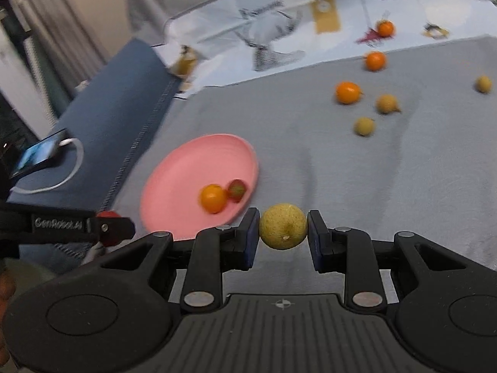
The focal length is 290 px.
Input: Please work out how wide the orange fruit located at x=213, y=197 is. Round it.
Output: 0.04 m
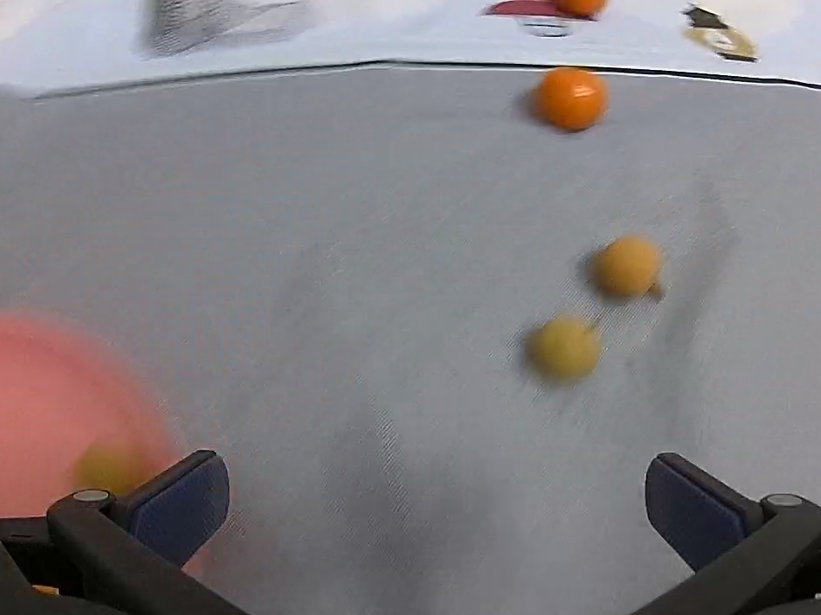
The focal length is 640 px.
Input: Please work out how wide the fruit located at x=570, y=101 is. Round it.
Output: 0.04 m
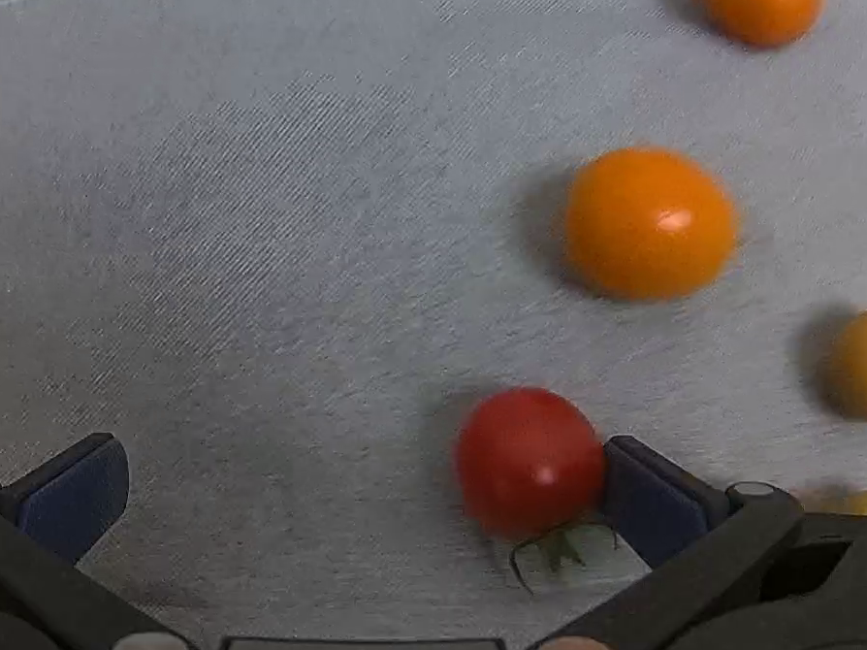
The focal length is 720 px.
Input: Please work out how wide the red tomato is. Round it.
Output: 0.03 m
